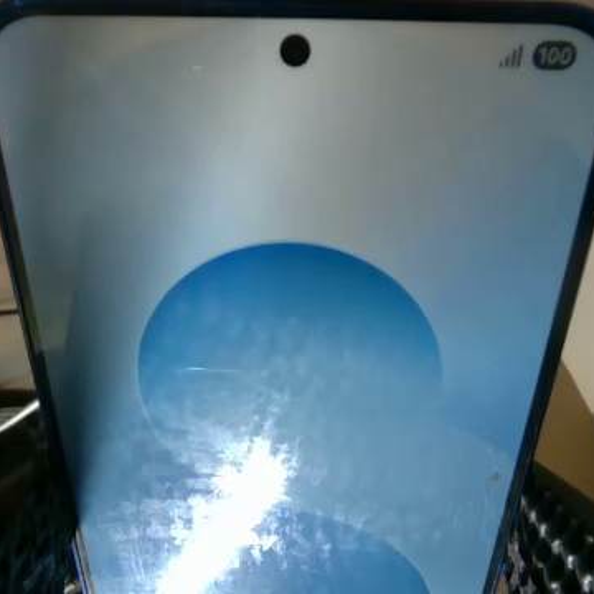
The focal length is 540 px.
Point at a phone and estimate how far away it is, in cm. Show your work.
Pixel: (299, 175)
Opposite edges: (17, 297), (573, 297)
Apparent size = 573 - 17 = 556 px
Physical size ≈ 7.7 cm
Depth = focal length × physical size / apparent size = 540 × 7.7 / 556 = 7.5 cm
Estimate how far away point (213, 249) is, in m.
0.072
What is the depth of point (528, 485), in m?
0.089
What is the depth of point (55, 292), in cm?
7.4
